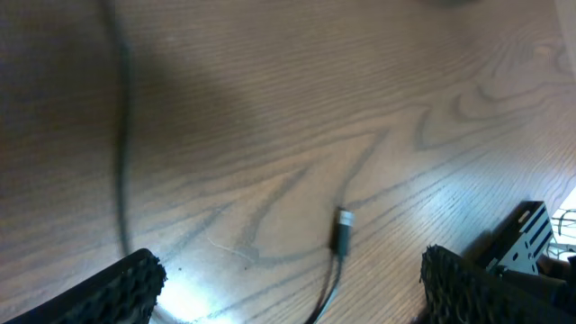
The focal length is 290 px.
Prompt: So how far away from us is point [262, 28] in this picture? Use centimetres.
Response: The camera is 24.9 centimetres from point [262, 28].

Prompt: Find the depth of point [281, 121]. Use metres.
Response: The depth is 0.249 metres.

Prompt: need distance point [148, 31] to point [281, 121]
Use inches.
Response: Approximately 4.6 inches.

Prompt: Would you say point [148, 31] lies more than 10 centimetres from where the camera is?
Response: Yes

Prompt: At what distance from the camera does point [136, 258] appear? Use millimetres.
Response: Roughly 88 millimetres from the viewpoint.

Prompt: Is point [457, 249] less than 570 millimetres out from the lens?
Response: Yes

